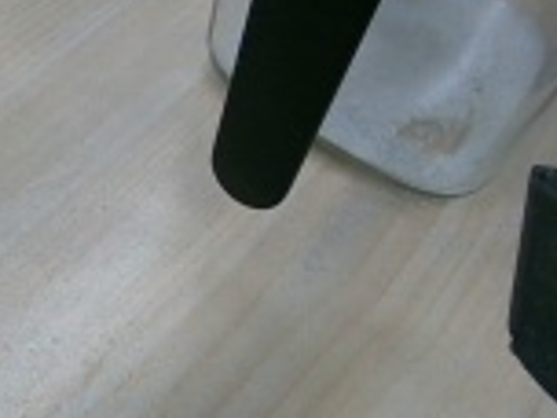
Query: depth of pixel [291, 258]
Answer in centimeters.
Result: Maybe 16.6 cm.
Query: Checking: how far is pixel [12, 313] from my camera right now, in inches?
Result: Somewhere near 5.7 in.
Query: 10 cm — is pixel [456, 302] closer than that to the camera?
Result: No.
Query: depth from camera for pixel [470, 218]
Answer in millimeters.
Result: 182 mm from the camera.
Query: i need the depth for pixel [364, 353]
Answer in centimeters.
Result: It's about 15.8 cm away.
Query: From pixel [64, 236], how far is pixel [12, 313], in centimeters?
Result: Looks like 1.9 cm.
